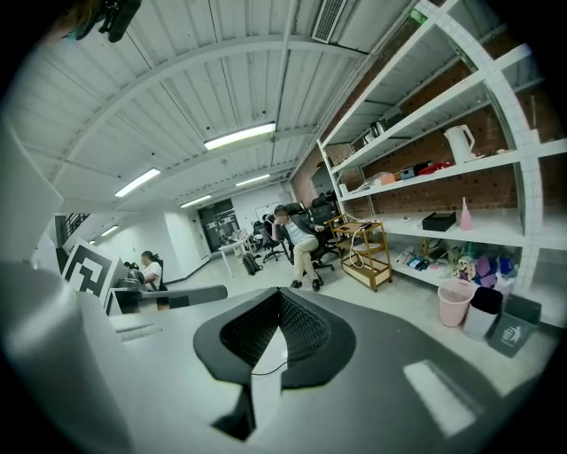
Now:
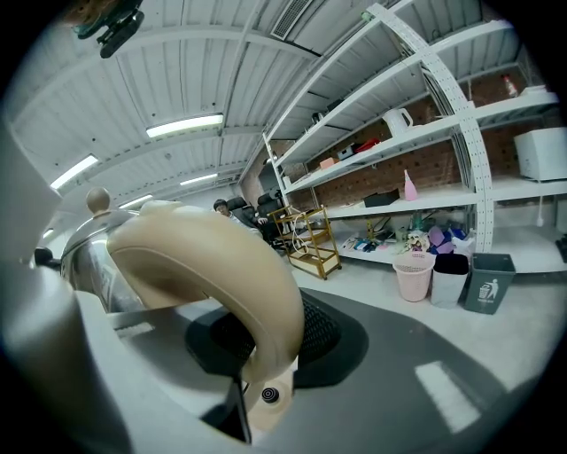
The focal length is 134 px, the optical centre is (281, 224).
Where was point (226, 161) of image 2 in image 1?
[277, 162]
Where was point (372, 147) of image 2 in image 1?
[434, 172]
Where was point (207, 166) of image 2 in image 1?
[260, 167]
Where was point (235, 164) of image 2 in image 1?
[286, 163]
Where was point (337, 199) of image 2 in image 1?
[395, 207]
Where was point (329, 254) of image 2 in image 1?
[382, 266]
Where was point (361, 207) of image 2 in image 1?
[417, 227]
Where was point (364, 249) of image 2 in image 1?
[416, 267]
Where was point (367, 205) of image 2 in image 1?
[424, 227]
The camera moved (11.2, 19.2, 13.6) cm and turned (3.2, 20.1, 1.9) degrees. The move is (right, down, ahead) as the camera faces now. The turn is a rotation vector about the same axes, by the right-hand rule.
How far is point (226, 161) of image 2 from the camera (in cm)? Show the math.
Same point in image 1: (277, 162)
Lens distortion: too large to triangulate
Estimated depth: about 398.4 cm
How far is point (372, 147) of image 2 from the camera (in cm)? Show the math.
Same point in image 1: (434, 172)
Lens distortion: too large to triangulate
Estimated depth: about 71.8 cm
